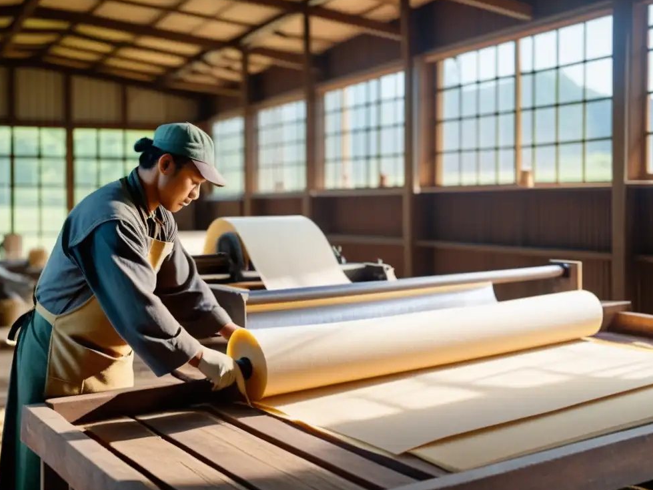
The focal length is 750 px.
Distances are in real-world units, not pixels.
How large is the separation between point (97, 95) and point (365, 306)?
11.8m

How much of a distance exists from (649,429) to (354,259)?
752 centimetres

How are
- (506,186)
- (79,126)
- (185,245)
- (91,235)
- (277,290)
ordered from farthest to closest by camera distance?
(79,126)
(506,186)
(185,245)
(277,290)
(91,235)

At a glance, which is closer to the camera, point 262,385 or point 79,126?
point 262,385

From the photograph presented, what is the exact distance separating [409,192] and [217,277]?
4.42m

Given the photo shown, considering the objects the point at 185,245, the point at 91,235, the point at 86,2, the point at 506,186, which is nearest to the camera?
the point at 91,235

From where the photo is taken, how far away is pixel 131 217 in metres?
1.76

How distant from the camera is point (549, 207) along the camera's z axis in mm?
6426

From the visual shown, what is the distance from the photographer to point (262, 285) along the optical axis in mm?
3513

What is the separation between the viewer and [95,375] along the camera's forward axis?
194cm

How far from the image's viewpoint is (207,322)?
6.72 feet

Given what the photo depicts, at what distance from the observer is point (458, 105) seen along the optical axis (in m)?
7.50

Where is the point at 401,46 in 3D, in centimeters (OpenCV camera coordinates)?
(78, -206, 779)

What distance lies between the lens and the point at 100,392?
6.04 ft

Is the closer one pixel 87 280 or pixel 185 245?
pixel 87 280

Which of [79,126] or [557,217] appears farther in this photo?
[79,126]

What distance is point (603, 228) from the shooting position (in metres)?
5.94

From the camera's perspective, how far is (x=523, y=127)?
22.2 feet

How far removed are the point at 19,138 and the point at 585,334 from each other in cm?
1200

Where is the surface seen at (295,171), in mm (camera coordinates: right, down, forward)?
(-447, -1053, 10719)

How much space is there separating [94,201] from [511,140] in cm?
566

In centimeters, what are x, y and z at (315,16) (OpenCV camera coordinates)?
(-12, -248, 814)

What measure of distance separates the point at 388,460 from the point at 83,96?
42.0ft
